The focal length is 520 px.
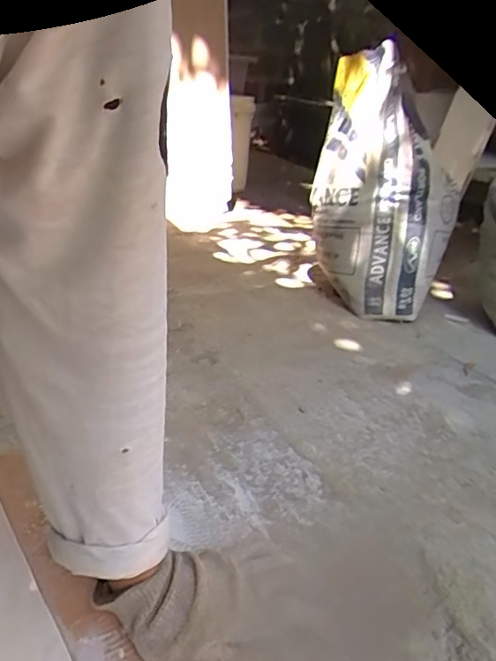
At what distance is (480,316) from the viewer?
1.119 meters

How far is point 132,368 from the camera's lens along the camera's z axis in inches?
11.47

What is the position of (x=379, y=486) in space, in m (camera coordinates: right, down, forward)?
(0.146, 0.175, 0.586)

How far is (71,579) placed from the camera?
17.40 inches

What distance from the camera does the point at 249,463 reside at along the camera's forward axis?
0.626 m

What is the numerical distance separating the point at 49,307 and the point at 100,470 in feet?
0.384

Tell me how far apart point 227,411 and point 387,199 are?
1.714 feet

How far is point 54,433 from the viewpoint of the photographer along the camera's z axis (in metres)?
0.312

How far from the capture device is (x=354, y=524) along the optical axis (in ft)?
1.767

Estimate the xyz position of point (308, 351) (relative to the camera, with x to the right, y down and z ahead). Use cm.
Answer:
(10.3, 3.5, 89.6)

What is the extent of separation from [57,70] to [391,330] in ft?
2.853

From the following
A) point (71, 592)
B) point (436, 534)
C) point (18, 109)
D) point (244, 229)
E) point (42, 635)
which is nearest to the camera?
point (18, 109)

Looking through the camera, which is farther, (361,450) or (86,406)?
(361,450)

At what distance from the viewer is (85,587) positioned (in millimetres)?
438

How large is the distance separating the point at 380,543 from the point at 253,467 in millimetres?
168

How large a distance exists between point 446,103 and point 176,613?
1937mm

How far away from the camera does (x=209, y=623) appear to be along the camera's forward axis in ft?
1.231

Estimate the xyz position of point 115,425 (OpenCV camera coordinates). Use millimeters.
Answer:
(-78, 56, 309)

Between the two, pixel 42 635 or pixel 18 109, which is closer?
pixel 18 109

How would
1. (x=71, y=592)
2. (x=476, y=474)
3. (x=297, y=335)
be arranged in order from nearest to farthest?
(x=71, y=592) → (x=476, y=474) → (x=297, y=335)

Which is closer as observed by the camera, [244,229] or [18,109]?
[18,109]

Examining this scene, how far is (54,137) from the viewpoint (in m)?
0.208

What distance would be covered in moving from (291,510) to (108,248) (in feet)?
1.332
